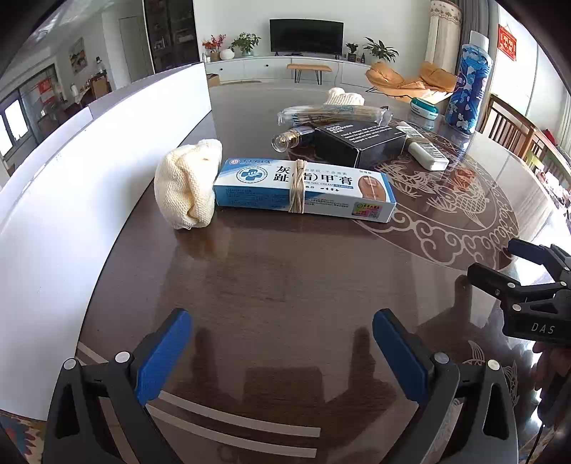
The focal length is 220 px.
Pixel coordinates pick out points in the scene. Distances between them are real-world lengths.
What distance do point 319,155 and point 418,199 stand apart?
113 millimetres

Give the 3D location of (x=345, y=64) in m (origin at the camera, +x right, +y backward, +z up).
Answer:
(0.776, -1.870, 2.196)

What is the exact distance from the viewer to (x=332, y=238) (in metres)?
0.159

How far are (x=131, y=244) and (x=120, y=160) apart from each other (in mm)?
86

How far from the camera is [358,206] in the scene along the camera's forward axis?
6.15 inches

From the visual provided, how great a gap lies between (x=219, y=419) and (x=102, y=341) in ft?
0.331

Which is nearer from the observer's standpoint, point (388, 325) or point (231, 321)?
point (388, 325)

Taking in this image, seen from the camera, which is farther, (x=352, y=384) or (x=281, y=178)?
(x=281, y=178)

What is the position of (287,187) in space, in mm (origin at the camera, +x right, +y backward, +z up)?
(5, -155, 44)

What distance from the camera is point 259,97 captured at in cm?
36.2

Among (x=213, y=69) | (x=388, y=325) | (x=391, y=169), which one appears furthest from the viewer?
(x=213, y=69)

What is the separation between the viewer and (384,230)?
16.3 cm

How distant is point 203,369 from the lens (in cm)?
10.5

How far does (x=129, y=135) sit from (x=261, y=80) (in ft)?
9.118

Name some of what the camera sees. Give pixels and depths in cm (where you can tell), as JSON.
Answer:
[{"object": "cream knitted cloth", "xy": [187, 183], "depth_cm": 13.4}, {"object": "white container wall", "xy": [71, 199]}, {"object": "small glass bottle", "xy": [291, 139]}, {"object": "black box", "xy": [360, 142], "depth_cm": 18.2}, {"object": "blue-and-white cream box", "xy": [303, 187], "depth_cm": 15.3}, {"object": "white bottle", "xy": [426, 152], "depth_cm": 20.4}]

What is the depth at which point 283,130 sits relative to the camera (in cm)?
26.2

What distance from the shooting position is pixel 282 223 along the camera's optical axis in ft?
0.551

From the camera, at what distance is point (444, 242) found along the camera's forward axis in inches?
6.08
